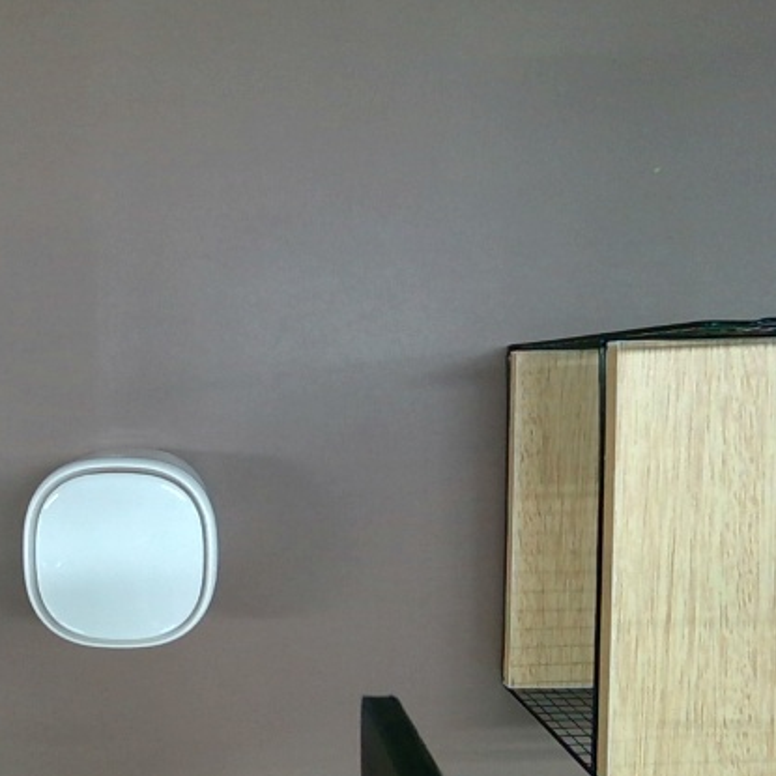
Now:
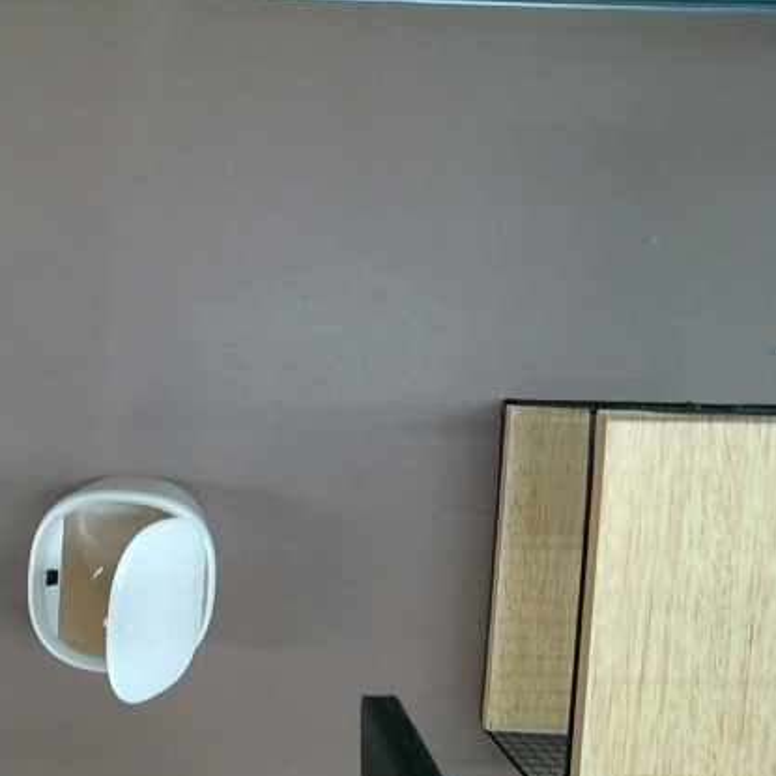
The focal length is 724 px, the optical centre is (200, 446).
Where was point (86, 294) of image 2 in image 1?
[69, 263]
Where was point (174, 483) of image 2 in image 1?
[171, 453]
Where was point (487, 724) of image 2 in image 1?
[508, 682]
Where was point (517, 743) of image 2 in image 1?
[540, 699]
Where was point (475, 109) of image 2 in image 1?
[461, 43]
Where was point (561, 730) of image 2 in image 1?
[586, 683]
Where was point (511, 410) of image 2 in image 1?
[516, 356]
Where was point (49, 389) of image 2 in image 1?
[37, 364]
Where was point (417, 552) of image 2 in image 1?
[427, 509]
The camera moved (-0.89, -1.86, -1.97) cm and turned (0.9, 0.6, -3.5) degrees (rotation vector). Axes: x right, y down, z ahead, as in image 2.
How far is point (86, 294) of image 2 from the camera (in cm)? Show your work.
In image 1: (69, 263)
Lens distortion: small
Without the rotation = (69, 263) rotated by (-0.9, -0.6, 3.5) degrees = (73, 267)
Shift in y = 267 - 294 = -27 px
Pixels from centre = 267 - 446 = -179 px
Depth = (focal length * move down - pixels from centre * move ahead) / shift = (724 * (-1.86) - (-179) * (-1.97)) / (-27) = (-1346.64 - 352.63) / (-27) = -1699.27 / (-27) = 62.9 cm
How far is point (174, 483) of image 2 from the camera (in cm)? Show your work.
In image 1: (171, 453)
Lens distortion: small
Without the rotation = (171, 453) rotated by (-0.9, -0.6, 3.5) degrees = (163, 462)
Shift in y = 462 - 483 = -21 px
Pixels from centre = 462 - 446 = 16 px
Depth = (focal length * move down - pixels from centre * move ahead) / shift = (724 * (-1.86) - 16 * (-1.97)) / (-21) = (-1346.64 - (-31.52)) / (-21) = -1315.12 / (-21) = 62.6 cm
